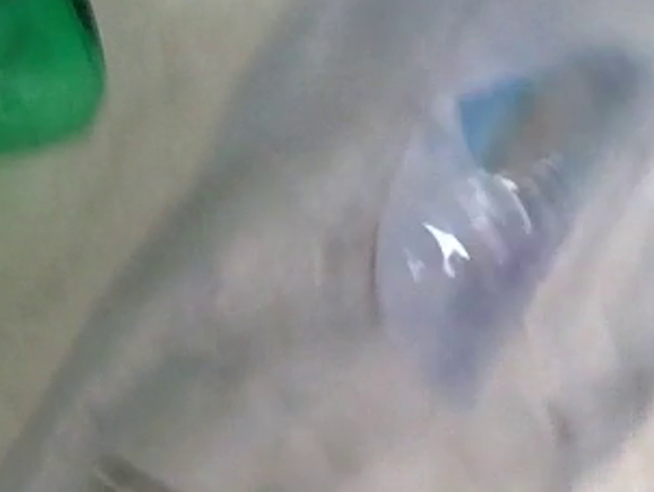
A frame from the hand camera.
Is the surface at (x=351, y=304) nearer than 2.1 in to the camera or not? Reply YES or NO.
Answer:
NO
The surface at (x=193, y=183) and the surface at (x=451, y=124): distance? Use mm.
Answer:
Close to 43 mm.
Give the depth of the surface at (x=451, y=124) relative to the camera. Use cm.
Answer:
13.8 cm from the camera.
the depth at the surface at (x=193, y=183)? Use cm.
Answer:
It's 11.9 cm away.
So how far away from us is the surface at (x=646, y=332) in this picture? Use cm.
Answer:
15.2 cm, roughly.
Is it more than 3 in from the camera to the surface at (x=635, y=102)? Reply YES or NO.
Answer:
YES
